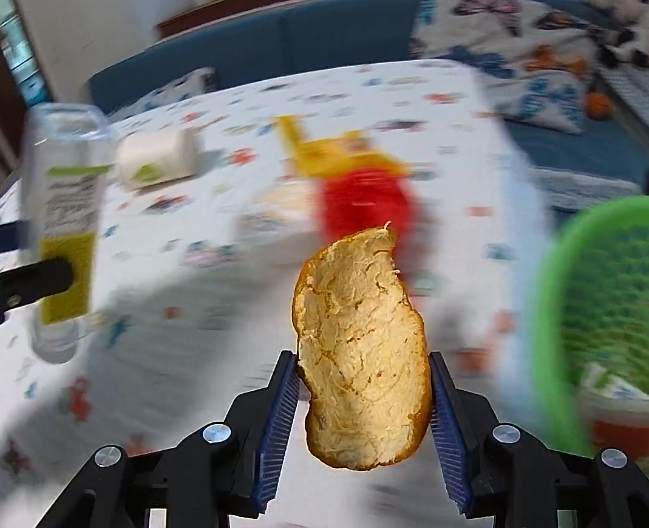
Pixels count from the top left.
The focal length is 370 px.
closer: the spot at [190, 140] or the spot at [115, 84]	The spot at [190, 140]
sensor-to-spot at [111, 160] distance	6.0 inches
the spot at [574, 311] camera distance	10.5 inches
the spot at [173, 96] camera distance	50.1 inches
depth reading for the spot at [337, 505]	5.7 inches
